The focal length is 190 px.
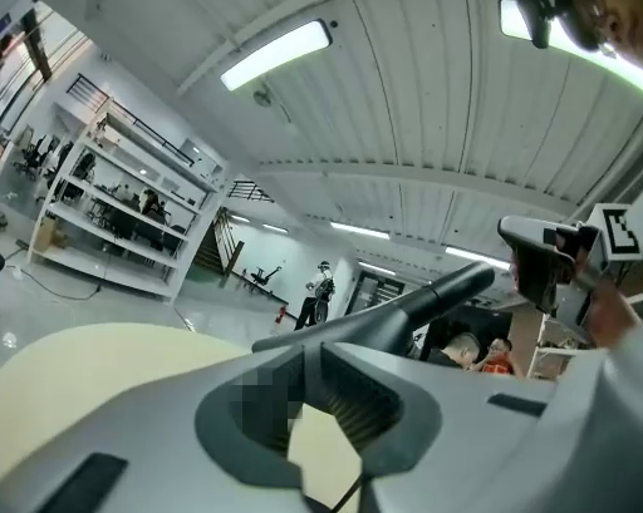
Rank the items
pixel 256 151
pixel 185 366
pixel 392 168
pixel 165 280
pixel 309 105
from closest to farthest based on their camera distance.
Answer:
1. pixel 185 366
2. pixel 309 105
3. pixel 392 168
4. pixel 165 280
5. pixel 256 151

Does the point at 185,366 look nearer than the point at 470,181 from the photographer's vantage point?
Yes

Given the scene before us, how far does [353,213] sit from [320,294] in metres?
1.84

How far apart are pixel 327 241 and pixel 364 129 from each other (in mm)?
3919

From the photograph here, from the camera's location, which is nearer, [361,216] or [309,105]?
[309,105]

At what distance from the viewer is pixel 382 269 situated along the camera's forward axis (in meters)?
5.51

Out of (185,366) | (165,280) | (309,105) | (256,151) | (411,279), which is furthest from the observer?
(411,279)

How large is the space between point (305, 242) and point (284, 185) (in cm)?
219.5

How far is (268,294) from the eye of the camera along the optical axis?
5718 millimetres

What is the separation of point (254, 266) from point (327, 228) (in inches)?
112.17

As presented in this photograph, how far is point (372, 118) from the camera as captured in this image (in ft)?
5.53

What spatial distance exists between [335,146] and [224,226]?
5.18 m

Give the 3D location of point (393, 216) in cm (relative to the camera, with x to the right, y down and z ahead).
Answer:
(137.0, -75.7, 345.0)

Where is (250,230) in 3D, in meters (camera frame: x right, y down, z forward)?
(-2.498, -0.927, 6.411)

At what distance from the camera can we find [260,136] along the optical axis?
258.2cm

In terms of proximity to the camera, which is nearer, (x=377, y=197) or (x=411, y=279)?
(x=377, y=197)

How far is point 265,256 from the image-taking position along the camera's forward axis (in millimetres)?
6082

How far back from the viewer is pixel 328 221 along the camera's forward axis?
492.3 cm

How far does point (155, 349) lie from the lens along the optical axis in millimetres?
464

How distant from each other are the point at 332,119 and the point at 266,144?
1359 millimetres

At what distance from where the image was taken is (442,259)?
4213 millimetres

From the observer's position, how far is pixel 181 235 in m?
2.35

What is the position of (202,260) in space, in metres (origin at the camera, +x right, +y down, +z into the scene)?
(-3.543, 0.128, 5.126)
